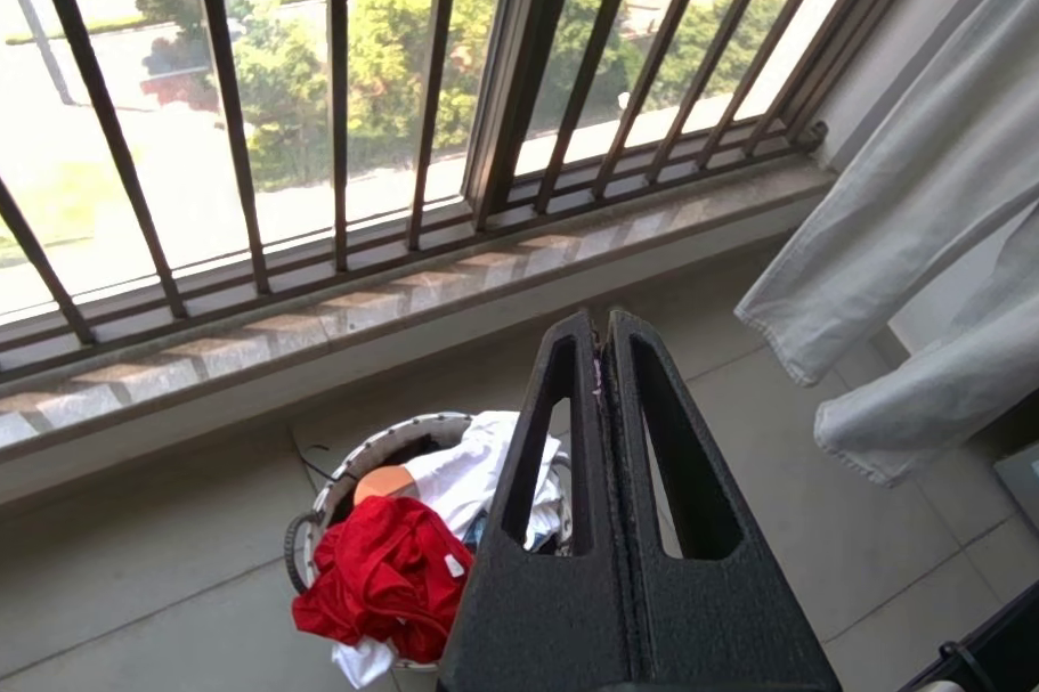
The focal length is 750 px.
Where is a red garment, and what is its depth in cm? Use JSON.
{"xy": [382, 594], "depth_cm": 93.5}
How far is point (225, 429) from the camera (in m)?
1.411
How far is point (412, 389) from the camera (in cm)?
153.8
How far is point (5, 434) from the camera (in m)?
1.078
